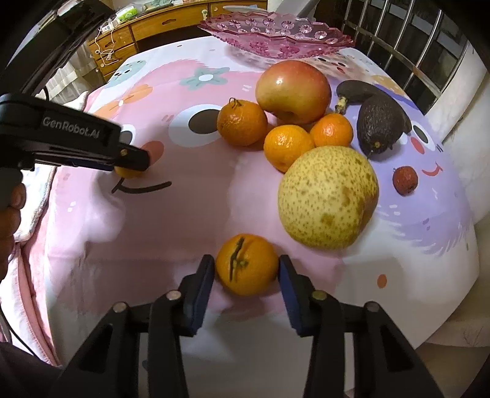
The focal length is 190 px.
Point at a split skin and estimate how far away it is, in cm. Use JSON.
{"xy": [246, 264], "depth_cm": 10.1}
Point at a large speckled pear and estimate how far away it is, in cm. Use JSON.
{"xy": [327, 197], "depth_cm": 8.5}
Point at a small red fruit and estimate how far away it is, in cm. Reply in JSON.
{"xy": [405, 180], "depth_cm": 13.6}
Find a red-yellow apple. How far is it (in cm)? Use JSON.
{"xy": [292, 87], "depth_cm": 11.5}
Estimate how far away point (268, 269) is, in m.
0.104
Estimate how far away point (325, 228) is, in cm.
8.9
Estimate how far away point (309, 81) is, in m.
0.113
